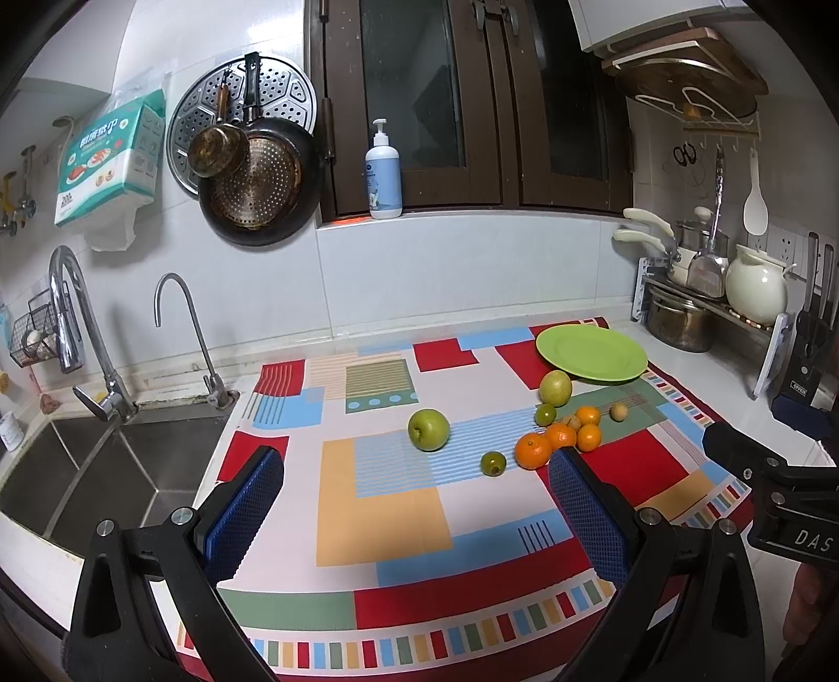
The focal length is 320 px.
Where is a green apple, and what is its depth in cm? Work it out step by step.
Pixel: (429, 429)
Opposite edges: (428, 408), (428, 451)
Span in the image = 451 - 408 = 43 px
True span: about 4.9 cm
Depth = focal length * true span / span in the image = 320 * 4.9 / 43 = 36.5 cm
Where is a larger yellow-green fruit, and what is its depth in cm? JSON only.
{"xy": [555, 389], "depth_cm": 41.1}
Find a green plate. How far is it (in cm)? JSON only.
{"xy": [590, 351], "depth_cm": 55.1}
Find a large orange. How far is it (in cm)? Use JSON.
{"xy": [534, 448], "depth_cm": 31.8}
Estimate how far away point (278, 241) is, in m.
0.497
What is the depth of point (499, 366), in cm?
53.8
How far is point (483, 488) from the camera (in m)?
0.317
